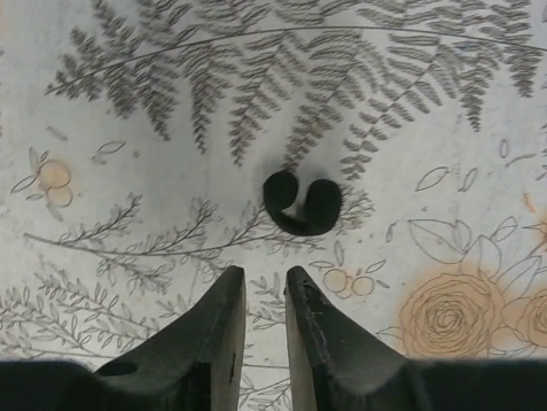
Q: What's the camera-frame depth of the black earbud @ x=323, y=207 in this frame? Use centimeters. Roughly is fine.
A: It's roughly 17cm from the lens.
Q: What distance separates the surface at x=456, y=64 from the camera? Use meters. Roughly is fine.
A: Looks like 0.16m.
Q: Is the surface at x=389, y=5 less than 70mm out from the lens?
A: no
